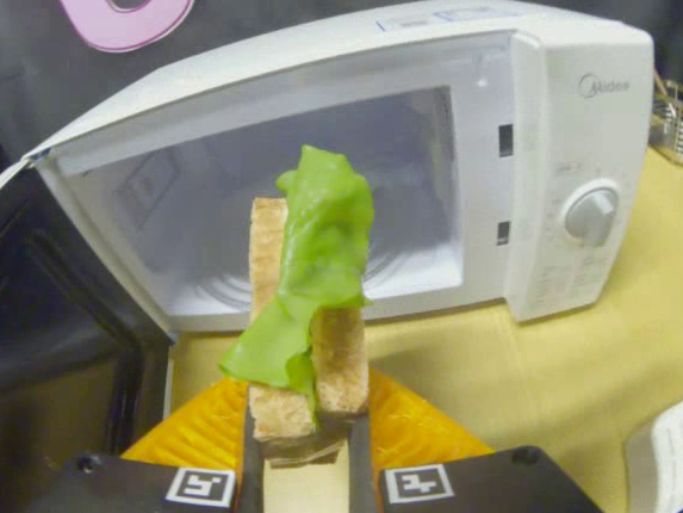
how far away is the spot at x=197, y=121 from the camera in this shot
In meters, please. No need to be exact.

0.19 meters

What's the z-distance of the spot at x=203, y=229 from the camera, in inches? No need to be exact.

16 inches

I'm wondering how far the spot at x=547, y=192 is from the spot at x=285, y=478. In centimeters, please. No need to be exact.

29 centimeters

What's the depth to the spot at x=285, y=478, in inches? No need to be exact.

10 inches

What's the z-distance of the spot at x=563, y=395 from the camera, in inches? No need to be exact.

10 inches

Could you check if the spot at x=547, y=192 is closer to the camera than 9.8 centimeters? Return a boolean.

false

